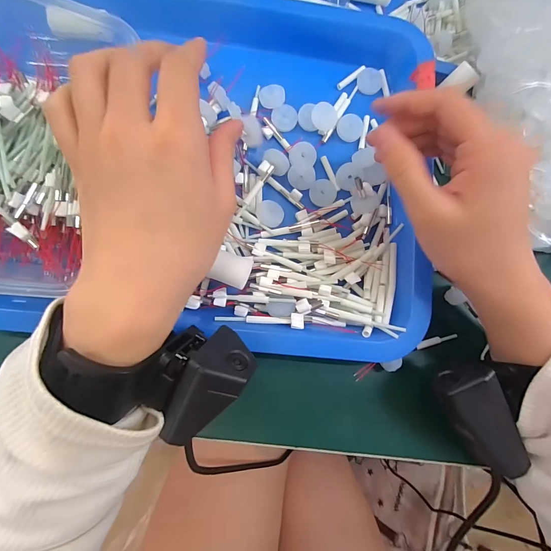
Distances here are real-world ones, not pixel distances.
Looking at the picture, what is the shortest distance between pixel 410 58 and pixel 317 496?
0.477 metres

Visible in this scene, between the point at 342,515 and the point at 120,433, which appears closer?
the point at 120,433

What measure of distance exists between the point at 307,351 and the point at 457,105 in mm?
166

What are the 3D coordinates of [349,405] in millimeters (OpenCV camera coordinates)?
(52, 89, 215)

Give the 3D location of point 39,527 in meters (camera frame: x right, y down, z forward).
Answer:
(-0.116, 0.123, 0.165)

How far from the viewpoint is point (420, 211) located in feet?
0.524

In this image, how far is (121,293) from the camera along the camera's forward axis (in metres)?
0.138

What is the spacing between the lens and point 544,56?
0.637 feet

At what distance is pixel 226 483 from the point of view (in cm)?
36.4

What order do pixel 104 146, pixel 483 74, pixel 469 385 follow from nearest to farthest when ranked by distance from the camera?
pixel 104 146, pixel 469 385, pixel 483 74

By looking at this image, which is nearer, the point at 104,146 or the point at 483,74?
the point at 104,146

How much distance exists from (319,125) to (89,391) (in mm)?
226

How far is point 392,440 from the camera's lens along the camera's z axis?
0.206 meters

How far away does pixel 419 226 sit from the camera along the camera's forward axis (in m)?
0.164

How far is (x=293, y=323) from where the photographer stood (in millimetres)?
203

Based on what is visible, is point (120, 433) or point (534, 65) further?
point (534, 65)

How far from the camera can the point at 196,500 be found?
35.3 centimetres

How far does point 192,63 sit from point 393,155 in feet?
0.379

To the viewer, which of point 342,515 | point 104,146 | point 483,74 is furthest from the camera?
point 342,515

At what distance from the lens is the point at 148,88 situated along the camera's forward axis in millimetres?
133

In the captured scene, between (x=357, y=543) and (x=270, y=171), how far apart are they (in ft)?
1.388

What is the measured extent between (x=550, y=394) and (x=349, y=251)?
138 mm

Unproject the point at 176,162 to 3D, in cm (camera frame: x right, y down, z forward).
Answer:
(-4.2, -4.9, 12.7)
